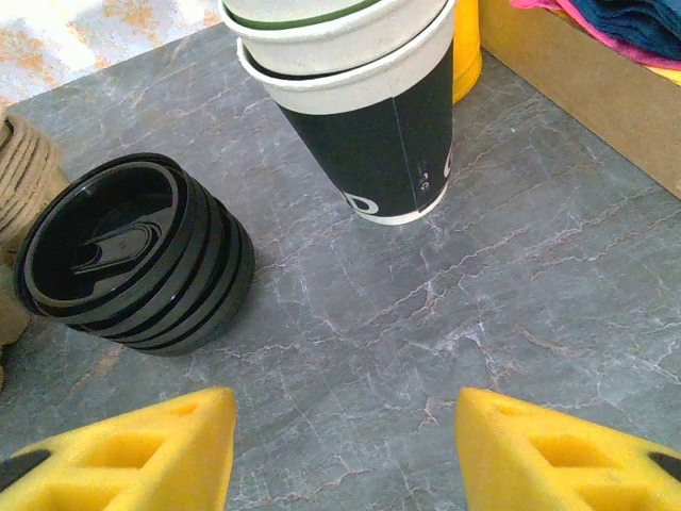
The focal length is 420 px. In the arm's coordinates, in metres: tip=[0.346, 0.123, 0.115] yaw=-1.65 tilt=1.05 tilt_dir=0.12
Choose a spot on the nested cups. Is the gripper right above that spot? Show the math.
Nested cups: pixel (355, 108)
Where the gripper would land: (424, 455)
Offset right in the picture ≈ 0.003 m
Offset up in the picture ≈ 0.104 m
Picture right, in the arm's axes = (cos(yaw), sin(yaw)) = (cos(-1.65), sin(-1.65)) = (-0.079, -0.997)
Picture up, in the arm's axes = (-sin(yaw), cos(yaw)) = (0.997, -0.079)
Move = offset right * picture right + offset up * picture up = 0.003 * (-0.079, -0.997) + 0.104 * (0.997, -0.079) = (0.103, -0.011) m
Target = tip + move = (0.346, 0.123) + (0.103, -0.011) = (0.449, 0.112) m
Length of the move = sqrt(0.103^2 + (-0.011)^2) = 0.104 m
Lined up (within 0.02 m)? 0.104 >= 0.02, so no
